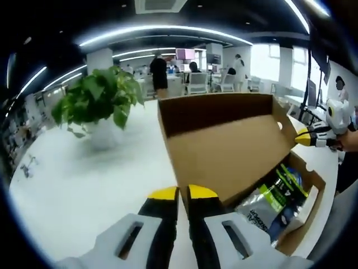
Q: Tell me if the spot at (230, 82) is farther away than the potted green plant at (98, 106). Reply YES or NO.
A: YES
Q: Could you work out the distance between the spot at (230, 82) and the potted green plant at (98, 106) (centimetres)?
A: 345.4 centimetres
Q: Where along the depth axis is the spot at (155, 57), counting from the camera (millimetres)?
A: 2223 millimetres
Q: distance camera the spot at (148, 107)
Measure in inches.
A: 30.1 inches
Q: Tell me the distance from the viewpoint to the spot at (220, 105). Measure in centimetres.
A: 20.6 centimetres
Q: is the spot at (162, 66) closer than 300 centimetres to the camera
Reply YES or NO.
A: YES
